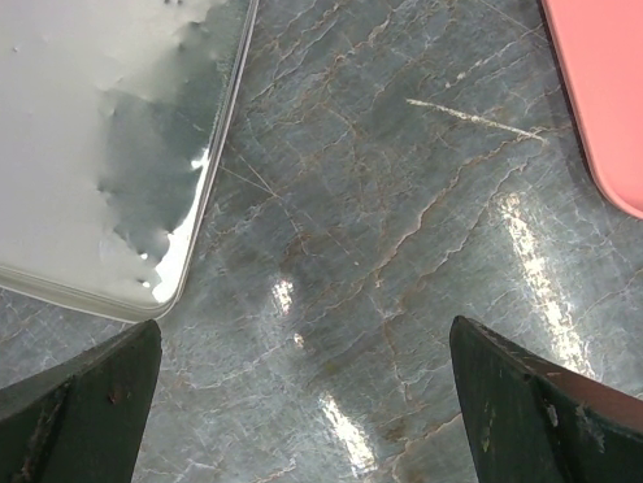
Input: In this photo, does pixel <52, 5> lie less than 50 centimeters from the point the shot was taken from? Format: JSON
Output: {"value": true}
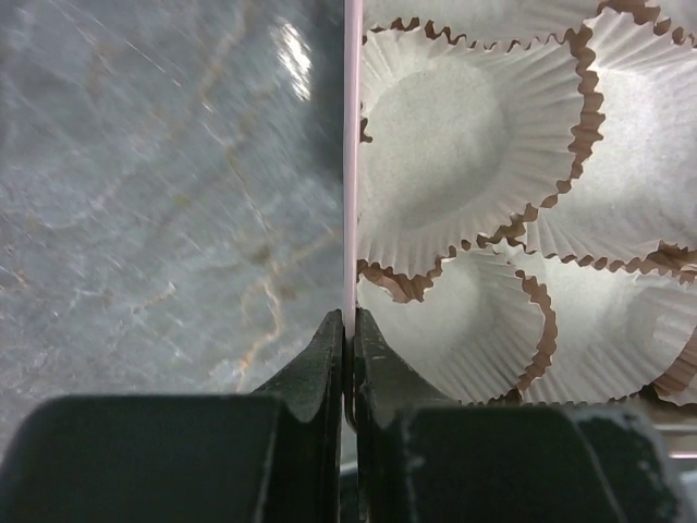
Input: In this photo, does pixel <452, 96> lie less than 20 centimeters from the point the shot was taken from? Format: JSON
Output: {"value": true}
